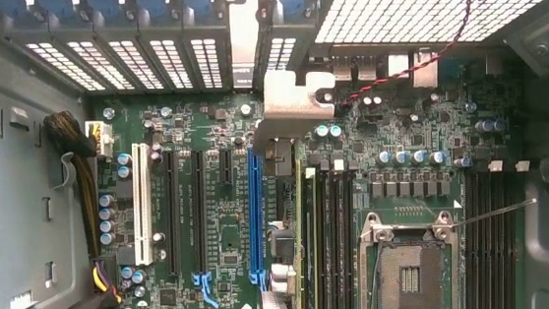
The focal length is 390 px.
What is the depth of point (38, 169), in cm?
21.8
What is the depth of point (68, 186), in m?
0.248
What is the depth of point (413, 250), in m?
0.290
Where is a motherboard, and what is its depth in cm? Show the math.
Location: (200, 227)
Opposite edges: (101, 219), (521, 229)
Span in the image = sqrt((521 - 101)^2 + (229 - 219)^2) = 420 px
Real span ≈ 31.6 cm
Distance = focal length * real span / span in the image = 390 * 31.6 / 420 = 29.3 cm
